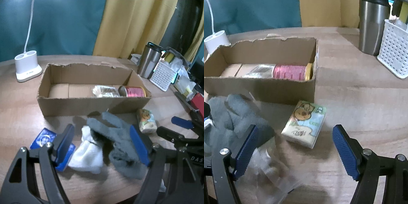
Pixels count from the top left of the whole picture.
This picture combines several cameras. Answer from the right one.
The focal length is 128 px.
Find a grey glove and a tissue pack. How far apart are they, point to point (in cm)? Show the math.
Grey glove: at (233, 116), depth ≈ 17.9 cm
Tissue pack: at (304, 124), depth ≈ 17.1 cm
Difference in the image plane ≈ 11.0 cm
Depth difference = 17.9 − 17.1 = 0.8 cm
Straight-line distance = √(difference in the image plane² + depth difference²) = √(11.0² + 0.8²) = 11.0 cm
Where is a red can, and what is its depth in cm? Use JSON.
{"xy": [291, 72], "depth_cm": 19.6}
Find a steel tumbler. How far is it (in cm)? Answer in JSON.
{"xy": [372, 23], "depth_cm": 24.0}
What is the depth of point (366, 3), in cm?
21.7
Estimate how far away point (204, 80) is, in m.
0.21
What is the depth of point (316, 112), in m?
0.18
